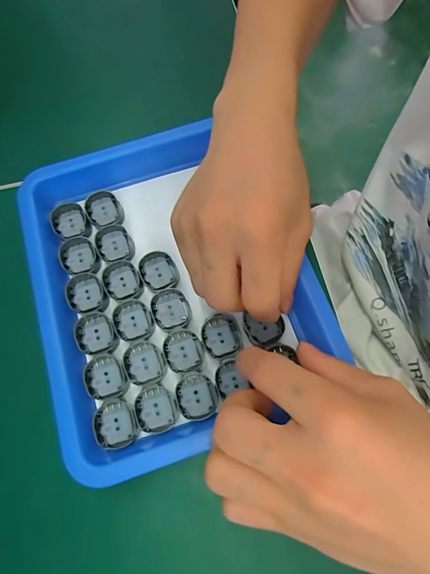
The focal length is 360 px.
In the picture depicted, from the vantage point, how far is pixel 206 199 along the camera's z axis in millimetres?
195

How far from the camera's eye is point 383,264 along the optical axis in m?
0.303

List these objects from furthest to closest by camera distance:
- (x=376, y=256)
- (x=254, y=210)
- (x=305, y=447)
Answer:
(x=376, y=256) → (x=254, y=210) → (x=305, y=447)

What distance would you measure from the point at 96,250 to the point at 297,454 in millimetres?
190

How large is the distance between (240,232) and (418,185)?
0.528 feet

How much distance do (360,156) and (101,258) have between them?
111.6 cm

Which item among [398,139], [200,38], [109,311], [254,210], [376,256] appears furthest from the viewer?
[200,38]

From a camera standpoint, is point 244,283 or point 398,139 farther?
point 398,139

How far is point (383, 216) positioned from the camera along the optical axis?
11.72 inches

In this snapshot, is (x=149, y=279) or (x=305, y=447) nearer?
(x=305, y=447)

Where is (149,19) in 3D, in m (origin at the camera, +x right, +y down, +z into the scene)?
(-0.073, -0.297, 0.401)

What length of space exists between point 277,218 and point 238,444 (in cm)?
10.8

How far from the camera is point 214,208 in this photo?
188 mm

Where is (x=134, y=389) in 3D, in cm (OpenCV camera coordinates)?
(-5.1, 6.5, 22.8)

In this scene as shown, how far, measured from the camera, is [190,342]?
0.236 metres

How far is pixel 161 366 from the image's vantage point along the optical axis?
232 millimetres

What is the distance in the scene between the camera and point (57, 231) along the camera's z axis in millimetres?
267

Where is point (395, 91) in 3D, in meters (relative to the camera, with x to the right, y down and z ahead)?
(0.615, -0.664, 1.225)

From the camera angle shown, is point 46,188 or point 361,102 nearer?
point 46,188

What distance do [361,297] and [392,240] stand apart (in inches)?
2.30

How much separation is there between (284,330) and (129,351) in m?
0.102

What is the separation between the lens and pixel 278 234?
0.184 meters

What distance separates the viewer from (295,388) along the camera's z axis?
15.8 cm
